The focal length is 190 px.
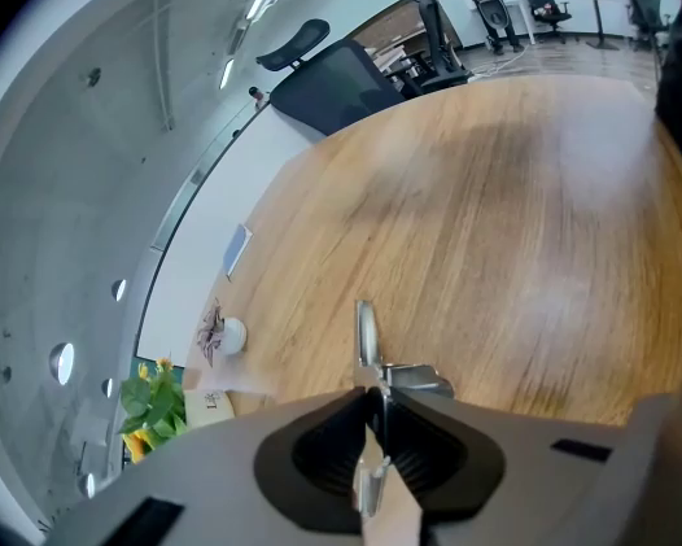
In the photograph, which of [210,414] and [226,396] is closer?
[210,414]

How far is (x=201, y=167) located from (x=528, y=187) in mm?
6645

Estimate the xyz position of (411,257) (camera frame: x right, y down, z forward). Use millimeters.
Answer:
(59, -14, 158)

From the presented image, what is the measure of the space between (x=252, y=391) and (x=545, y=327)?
12.83 inches

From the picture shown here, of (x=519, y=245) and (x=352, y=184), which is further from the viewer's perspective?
(x=352, y=184)

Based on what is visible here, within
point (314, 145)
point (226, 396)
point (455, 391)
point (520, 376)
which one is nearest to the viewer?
point (520, 376)

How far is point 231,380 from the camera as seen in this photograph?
0.991ft

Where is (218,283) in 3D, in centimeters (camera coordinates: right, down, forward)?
(-42.8, 3.0, 64.1)

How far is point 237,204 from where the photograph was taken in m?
0.712

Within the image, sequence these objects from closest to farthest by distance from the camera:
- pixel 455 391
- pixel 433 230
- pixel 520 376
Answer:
pixel 520 376 < pixel 455 391 < pixel 433 230

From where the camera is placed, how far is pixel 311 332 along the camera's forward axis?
204 mm

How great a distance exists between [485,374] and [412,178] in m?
0.203

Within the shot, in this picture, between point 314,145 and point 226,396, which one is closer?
point 226,396

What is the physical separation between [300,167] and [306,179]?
0.141m

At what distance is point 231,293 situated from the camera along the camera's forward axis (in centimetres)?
47.5

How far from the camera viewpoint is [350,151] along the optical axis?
36.0 centimetres

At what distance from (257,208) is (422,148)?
2.055 ft

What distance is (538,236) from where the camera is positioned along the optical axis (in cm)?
9.1

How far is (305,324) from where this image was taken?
217 millimetres

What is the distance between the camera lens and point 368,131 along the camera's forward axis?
0.354 metres

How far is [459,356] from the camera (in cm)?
10.0

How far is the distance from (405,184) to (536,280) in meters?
0.166

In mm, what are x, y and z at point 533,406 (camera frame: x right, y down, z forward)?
(99, 69, 59)
